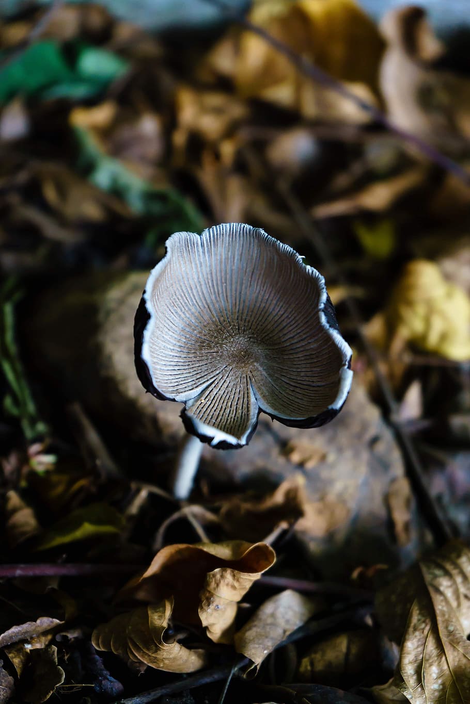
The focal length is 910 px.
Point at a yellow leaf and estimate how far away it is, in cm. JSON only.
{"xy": [202, 580], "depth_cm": 19.5}
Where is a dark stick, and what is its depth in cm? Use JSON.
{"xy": [381, 380], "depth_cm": 25.4}
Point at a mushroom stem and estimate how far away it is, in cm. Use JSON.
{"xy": [186, 467], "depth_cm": 20.7}
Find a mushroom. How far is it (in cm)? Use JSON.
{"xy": [237, 339], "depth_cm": 18.7}
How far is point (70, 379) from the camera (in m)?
0.232
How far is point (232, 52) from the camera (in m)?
0.301
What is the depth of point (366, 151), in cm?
29.9
